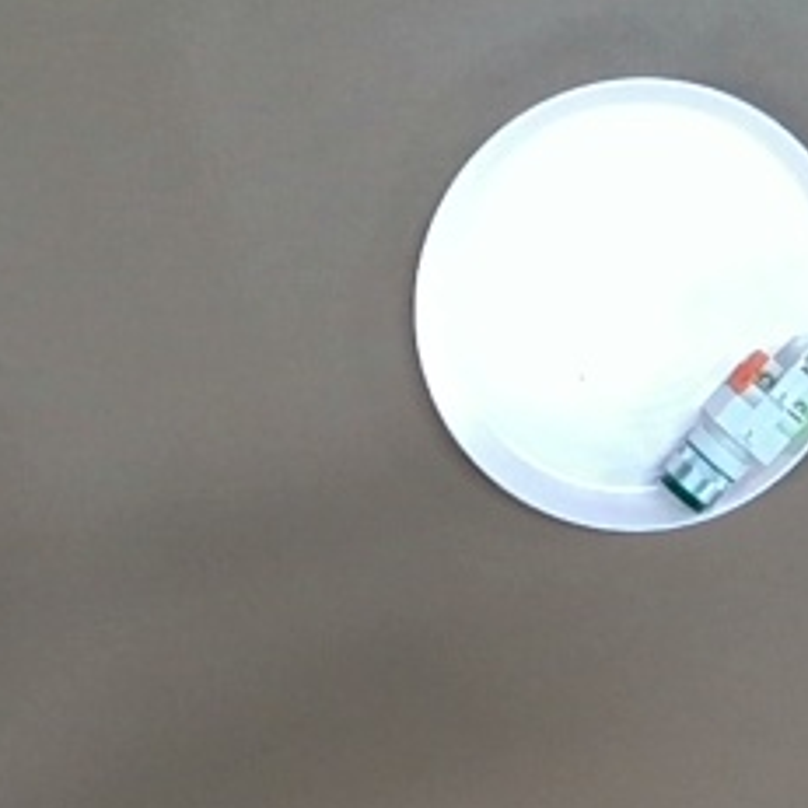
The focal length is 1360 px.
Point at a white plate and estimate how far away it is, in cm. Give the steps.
Position in the image: (645, 232)
Edges: (640, 82), (640, 529)
Apparent span = 529 - 82 = 447 px
Real span ≈ 18.4 cm
Depth = focal length · real span / apparent span = 1360 · 18.4 / 447 = 56.0 cm
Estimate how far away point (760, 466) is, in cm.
56.3
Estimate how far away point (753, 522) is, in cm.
59.5
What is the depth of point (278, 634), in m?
0.613
